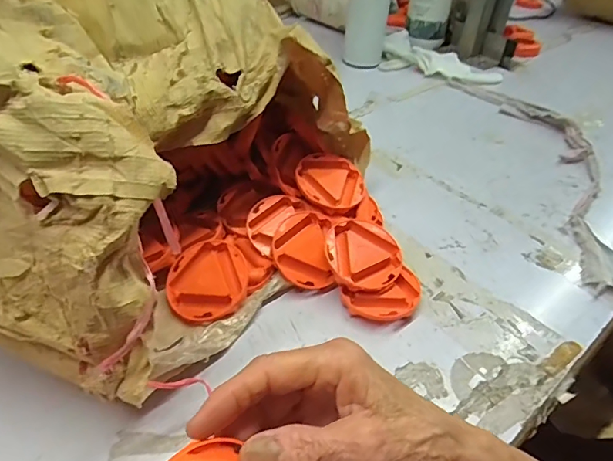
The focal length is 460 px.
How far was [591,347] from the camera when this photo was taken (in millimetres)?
351

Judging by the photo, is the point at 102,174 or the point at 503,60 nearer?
the point at 102,174

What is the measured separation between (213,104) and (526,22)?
1050 millimetres

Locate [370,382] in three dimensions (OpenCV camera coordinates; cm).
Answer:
(3.1, 7.4, 22.2)

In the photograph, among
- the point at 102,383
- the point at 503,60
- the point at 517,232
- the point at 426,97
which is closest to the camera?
the point at 102,383

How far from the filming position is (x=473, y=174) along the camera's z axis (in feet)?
1.797

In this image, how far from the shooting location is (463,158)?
1.887ft

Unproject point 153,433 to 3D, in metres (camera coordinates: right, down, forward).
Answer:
(-0.094, 0.124, 0.281)

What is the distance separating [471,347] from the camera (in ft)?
1.128

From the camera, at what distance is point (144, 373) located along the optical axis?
235 millimetres

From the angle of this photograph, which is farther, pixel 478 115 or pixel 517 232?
pixel 478 115

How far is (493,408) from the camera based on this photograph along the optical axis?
0.996ft

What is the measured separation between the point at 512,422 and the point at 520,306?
4.26 inches

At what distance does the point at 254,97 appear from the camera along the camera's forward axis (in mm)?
338

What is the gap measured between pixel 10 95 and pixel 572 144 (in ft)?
1.994

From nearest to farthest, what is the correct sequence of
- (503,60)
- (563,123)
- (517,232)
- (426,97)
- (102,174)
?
(102,174) < (517,232) < (563,123) < (426,97) < (503,60)

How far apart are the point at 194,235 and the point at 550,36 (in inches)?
39.98

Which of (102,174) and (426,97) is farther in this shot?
(426,97)

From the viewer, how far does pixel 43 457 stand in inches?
10.60

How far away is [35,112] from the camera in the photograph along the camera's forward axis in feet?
0.630

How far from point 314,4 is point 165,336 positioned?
775 mm

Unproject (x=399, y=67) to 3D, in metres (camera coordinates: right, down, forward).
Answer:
(0.155, -0.270, 0.760)

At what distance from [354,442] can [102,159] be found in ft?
0.544
